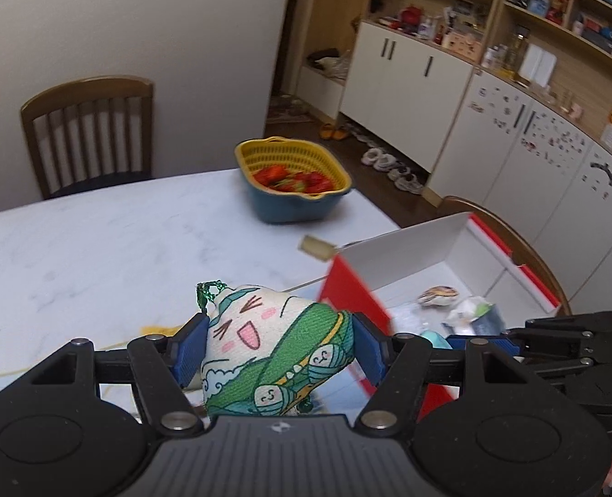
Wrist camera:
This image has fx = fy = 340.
deeper of the box @ x=401, y=248 and the spot at pixel x=179, y=404: the box @ x=401, y=248
